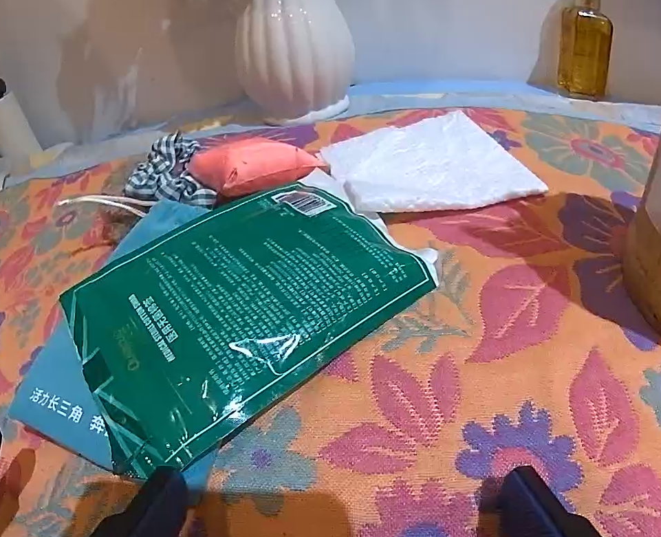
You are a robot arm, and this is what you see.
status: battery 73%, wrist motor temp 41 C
depth from camera for the green packet at column 226, row 307
Say it as you would aloud. Fourteen centimetres
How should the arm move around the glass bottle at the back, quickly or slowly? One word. Slowly
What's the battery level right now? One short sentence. The battery is at 73%.
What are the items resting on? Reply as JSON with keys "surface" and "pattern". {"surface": "cloth-covered table", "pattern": "floral"}
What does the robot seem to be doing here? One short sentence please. It seems to be getting ready to pick up or sort items on a table, with nothing in its grip yet.
distance from the green packet at column 226, row 307 to the spot at column 280, row 71? Say it as you would aloud. Twenty-one centimetres
Say whether the spot at column 254, row 166 is located less than 10 centimetres from the camera that shot this. No
What's the depth to the spot at column 296, row 45? Say it as you would aloud. Twenty-seven centimetres
